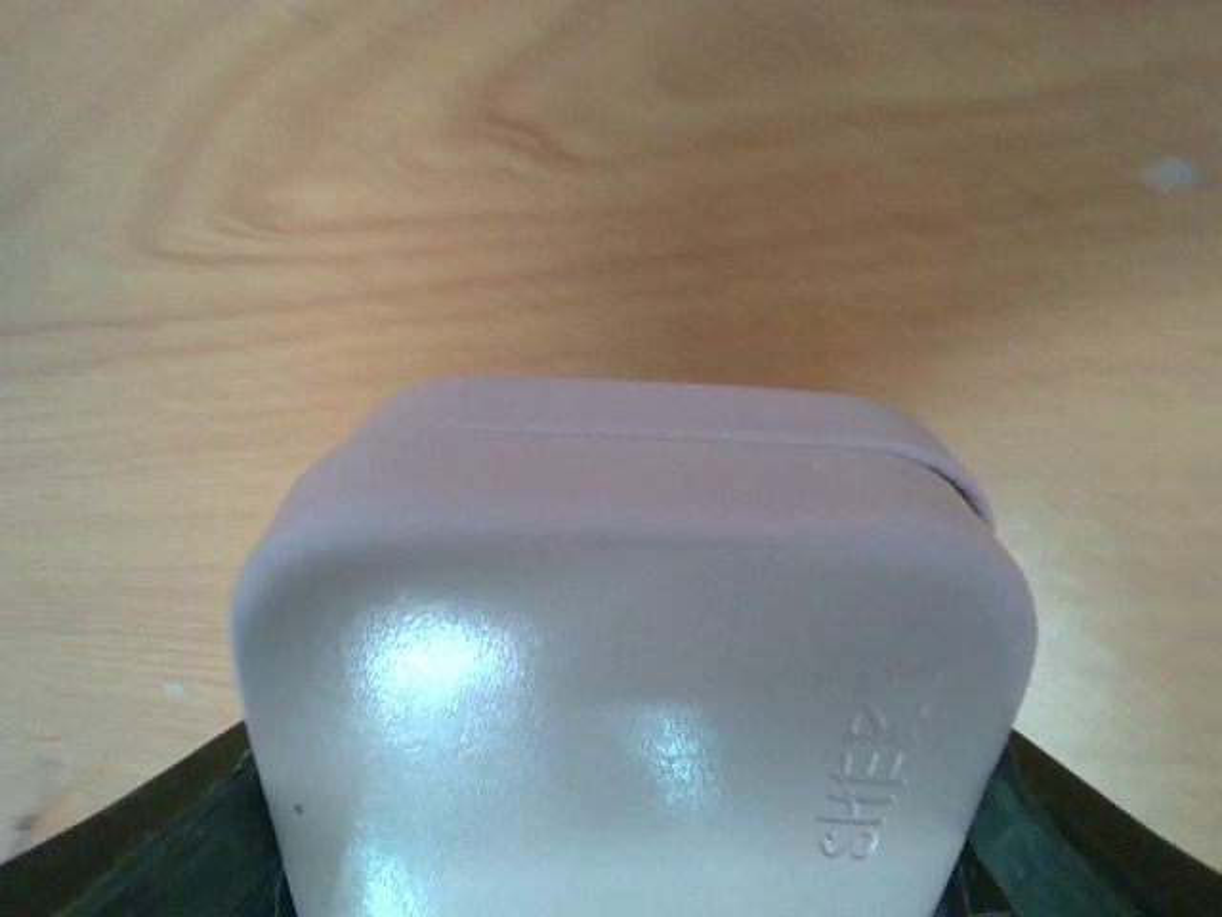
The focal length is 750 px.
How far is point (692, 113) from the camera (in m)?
0.12
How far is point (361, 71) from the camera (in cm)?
13.7
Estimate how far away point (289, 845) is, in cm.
6.9
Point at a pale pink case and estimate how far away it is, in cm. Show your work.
Position in the image: (592, 648)
Edges: (233, 647), (1033, 647)
Span in the image = 1033 - 233 = 800 px
Real span ≈ 6.4 cm
Depth = focal length · real span / span in the image = 750 · 6.4 / 800 = 6.0 cm
